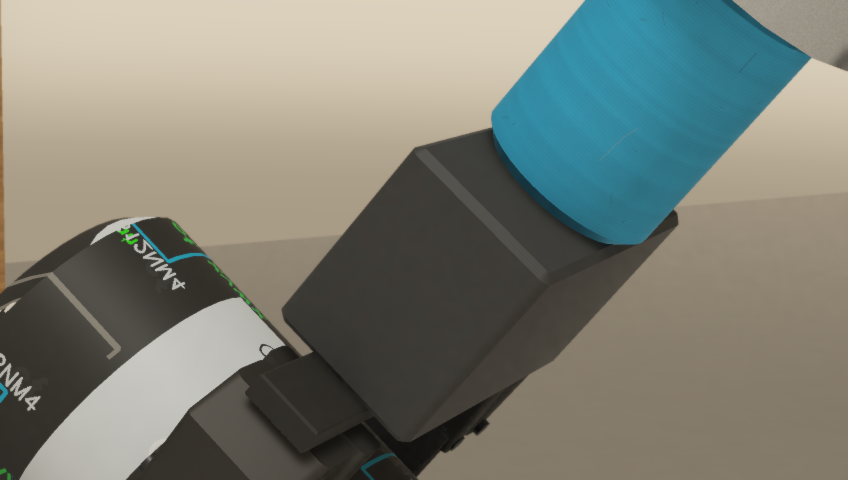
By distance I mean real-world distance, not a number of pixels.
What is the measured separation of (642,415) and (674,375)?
277 millimetres

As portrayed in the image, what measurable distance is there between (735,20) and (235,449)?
0.123 m

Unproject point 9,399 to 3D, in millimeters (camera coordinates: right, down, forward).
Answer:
(-90, 35, 431)

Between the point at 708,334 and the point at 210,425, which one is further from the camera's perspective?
the point at 708,334

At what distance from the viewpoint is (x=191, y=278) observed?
44.6 cm

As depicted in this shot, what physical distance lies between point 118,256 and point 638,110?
12.8 centimetres

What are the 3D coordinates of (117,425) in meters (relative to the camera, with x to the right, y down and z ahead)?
(-0.065, 0.040, 0.424)

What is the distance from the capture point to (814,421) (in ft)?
11.473

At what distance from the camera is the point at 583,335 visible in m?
4.027

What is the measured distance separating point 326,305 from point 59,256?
0.079 metres

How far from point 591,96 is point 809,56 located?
0.139 feet

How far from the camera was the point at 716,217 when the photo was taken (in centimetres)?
525.5

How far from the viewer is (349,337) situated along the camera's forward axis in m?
0.388

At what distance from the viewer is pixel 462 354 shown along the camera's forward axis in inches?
14.87

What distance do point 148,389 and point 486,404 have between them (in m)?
0.083

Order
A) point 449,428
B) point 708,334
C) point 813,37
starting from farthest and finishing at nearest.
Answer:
point 708,334 → point 449,428 → point 813,37

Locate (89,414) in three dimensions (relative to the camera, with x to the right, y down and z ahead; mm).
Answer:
(-72, 37, 425)

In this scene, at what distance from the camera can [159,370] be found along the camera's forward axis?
1.403 feet

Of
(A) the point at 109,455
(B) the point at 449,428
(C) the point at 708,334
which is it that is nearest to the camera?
(A) the point at 109,455

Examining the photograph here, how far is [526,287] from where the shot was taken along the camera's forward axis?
0.370 meters

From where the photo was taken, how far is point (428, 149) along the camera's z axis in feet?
1.236

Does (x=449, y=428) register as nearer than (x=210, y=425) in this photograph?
No

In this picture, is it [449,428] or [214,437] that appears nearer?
[214,437]
